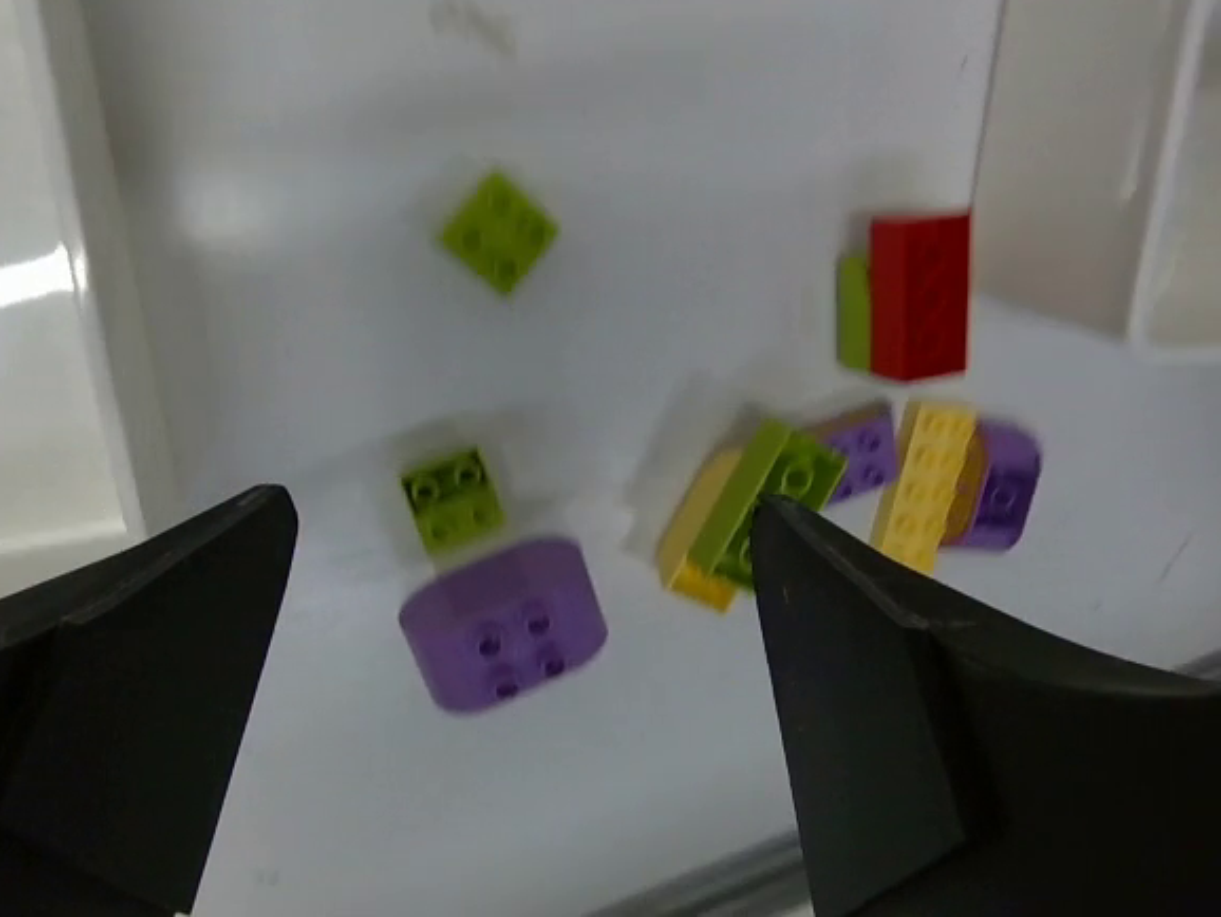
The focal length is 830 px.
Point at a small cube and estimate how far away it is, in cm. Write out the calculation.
Pixel: (499, 231)
Endpoints: (471, 267), (529, 199)
Size in the image = sqrt((529 - 471)^2 + (267 - 199)^2) = 89 px
True size ≈ 3.1 cm
Depth = focal length * true size / size in the image = 830 * 3.1 / 89 = 28.9 cm
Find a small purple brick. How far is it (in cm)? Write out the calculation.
Pixel: (1012, 451)
Endpoints: (984, 547), (1015, 424)
Size in the image = sqrt((1015 - 984)^2 + (547 - 424)^2) = 127 px
True size ≈ 5.8 cm
Depth = focal length * true size / size in the image = 830 * 5.8 / 127 = 37.9 cm
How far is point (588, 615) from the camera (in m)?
0.263
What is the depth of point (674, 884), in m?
0.397
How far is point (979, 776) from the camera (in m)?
0.068
